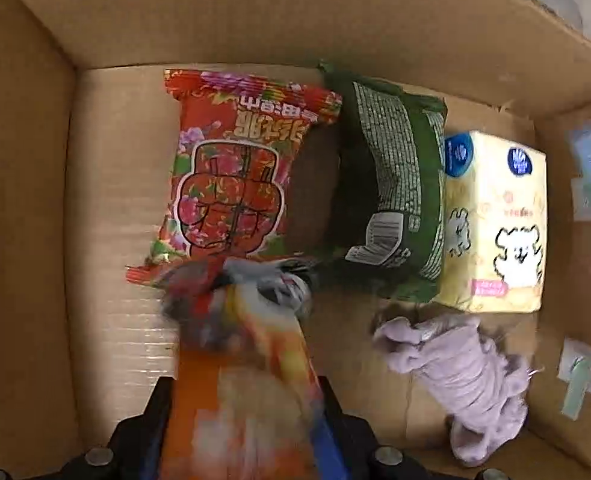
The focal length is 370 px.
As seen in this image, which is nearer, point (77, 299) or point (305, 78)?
point (77, 299)

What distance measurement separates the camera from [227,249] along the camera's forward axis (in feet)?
0.511

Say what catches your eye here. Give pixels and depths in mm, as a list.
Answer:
- red snack bag (230, 168): 156 mm
- green bag (393, 192): 155 mm
- open cardboard box (8, 216): 111 mm
- lilac cloth (471, 385): 174 mm
- orange panda snack bag (242, 391): 90 mm
- yellow tissue pack (495, 222): 167 mm

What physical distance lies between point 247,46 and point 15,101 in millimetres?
112

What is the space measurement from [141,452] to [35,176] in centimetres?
12.9

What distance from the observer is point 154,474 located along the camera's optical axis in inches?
2.61

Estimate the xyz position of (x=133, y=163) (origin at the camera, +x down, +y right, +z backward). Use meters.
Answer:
(-0.041, -0.081, -0.172)

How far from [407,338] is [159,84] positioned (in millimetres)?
187

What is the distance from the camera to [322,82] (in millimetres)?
191

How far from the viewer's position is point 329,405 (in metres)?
0.094

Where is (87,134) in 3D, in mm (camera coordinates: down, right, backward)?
(-59, -106, -166)

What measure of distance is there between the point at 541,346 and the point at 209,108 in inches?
10.71

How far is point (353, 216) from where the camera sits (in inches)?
6.74

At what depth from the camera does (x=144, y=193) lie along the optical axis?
0.570 feet

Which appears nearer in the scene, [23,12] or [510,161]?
[23,12]

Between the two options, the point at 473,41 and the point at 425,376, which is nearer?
the point at 473,41

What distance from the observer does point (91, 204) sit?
16.7 cm

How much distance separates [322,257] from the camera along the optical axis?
0.534 feet
